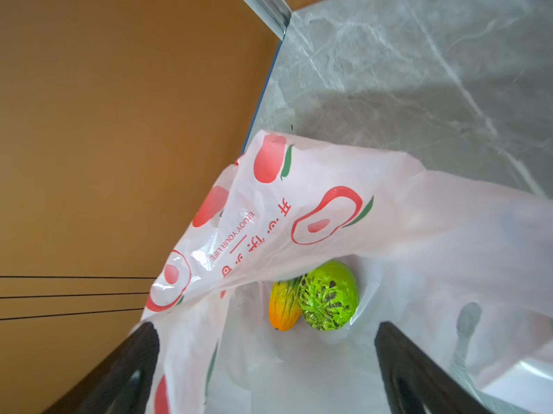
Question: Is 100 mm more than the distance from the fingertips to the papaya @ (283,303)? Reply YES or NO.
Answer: NO

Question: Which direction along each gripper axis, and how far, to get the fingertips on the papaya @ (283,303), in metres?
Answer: The fingertips will meet the papaya @ (283,303) after a gripper-frame move of 0.015 m to the right, 0.155 m down and 0.153 m forward.

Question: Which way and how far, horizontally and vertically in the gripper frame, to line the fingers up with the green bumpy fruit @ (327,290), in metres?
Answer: It's 0.057 m to the right and 0.095 m down.

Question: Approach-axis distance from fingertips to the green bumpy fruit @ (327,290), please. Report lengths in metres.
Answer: 0.116 m forward.

